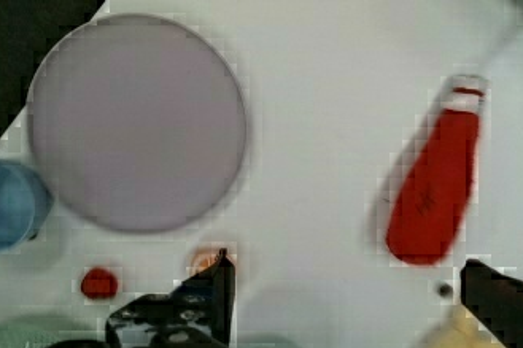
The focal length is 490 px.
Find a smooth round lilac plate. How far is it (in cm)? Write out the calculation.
Pixel: (137, 108)
Opposite edges: (29, 123), (245, 123)
Apparent size = 245 − 29 = 216 px
Physical size ≈ 22.3 cm
Depth = focal length × physical size / apparent size = 490 × 22.3 / 216 = 50.6 cm
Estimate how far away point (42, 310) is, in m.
0.514
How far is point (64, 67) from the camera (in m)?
0.504
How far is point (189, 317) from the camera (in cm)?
11.8
